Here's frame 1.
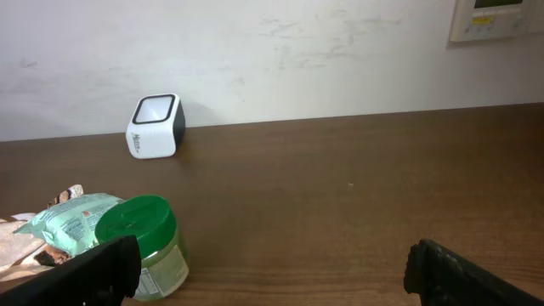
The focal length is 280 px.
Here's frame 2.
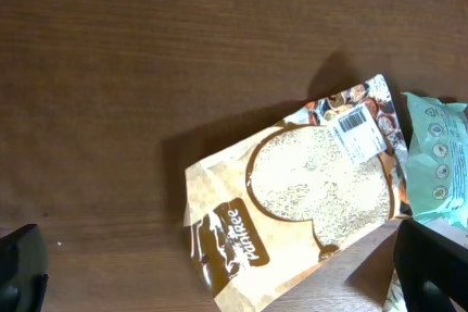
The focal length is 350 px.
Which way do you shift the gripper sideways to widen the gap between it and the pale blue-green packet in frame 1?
Right.
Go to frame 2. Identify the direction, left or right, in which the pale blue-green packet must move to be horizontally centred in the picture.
Left.
